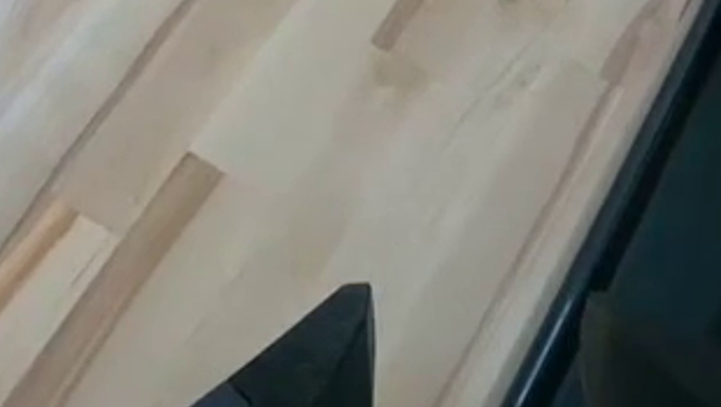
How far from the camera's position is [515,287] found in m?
0.356

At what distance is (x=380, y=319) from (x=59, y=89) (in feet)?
0.649

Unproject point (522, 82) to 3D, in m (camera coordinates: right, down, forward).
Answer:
(0.084, -0.062, 0.384)

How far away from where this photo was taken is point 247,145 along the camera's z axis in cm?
37.7

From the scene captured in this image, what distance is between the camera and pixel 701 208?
363 mm

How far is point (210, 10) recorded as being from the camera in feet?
1.301

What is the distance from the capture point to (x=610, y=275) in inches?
14.00

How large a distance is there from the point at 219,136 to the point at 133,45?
68 millimetres

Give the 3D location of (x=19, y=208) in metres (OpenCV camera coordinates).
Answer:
(-0.162, 0.002, 0.371)

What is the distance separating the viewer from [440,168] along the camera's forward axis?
37.2 cm

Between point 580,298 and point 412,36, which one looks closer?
point 580,298

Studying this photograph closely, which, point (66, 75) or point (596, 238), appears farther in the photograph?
point (66, 75)

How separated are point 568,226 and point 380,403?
124 mm

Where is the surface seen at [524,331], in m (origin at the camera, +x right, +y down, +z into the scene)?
(0.077, 0.060, 0.351)

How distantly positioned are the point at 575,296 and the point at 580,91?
0.353ft

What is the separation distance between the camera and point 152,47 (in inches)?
15.42

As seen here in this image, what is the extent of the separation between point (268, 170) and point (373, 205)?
5.4cm

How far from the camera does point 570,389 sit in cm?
34.3

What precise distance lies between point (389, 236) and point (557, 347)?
0.094m

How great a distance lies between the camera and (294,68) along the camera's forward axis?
0.387 m
